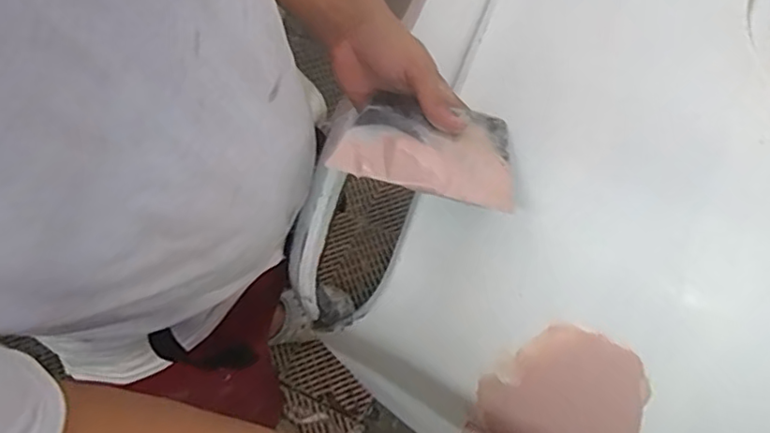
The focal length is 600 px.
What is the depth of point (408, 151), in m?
0.481
